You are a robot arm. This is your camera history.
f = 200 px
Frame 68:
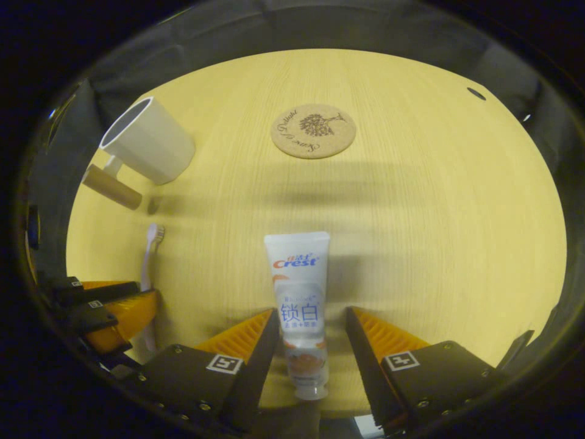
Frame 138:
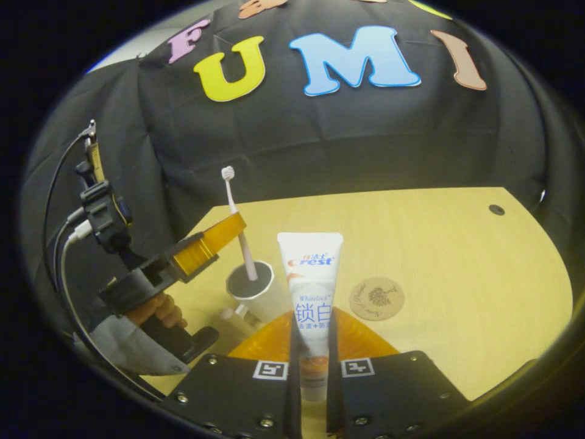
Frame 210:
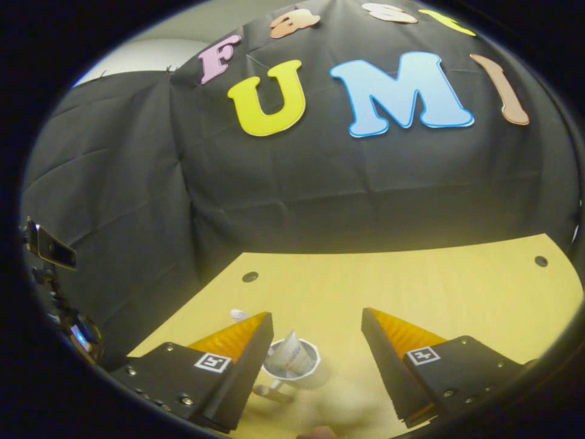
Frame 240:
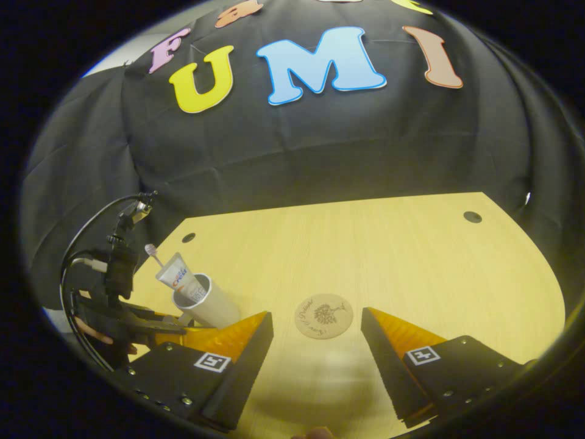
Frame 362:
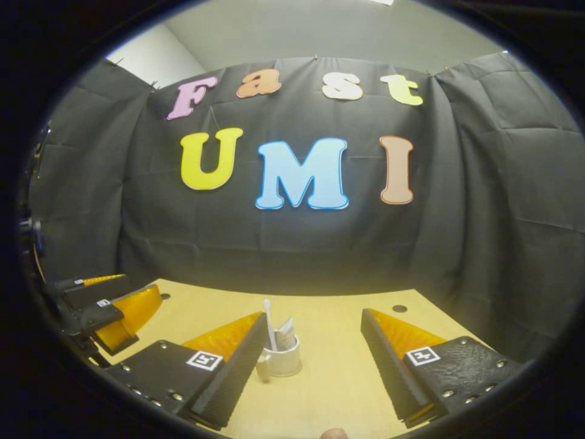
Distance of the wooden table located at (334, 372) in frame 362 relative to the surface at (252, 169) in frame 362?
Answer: about 78.1 centimeters
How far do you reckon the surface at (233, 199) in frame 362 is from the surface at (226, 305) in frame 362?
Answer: about 45.1 centimeters
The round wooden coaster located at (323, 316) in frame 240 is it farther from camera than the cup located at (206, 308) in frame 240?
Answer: yes
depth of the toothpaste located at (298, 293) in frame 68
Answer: about 13.5 centimeters
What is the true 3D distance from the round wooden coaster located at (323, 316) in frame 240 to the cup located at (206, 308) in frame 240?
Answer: about 17.0 centimeters
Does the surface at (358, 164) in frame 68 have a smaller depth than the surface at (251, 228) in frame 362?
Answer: yes
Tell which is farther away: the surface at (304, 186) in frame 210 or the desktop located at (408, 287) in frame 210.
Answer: the surface at (304, 186) in frame 210
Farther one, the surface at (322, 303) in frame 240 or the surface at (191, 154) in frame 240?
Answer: the surface at (191, 154) in frame 240
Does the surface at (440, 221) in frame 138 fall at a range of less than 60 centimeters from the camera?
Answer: yes
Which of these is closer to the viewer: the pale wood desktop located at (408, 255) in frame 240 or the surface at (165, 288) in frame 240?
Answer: the pale wood desktop located at (408, 255) in frame 240
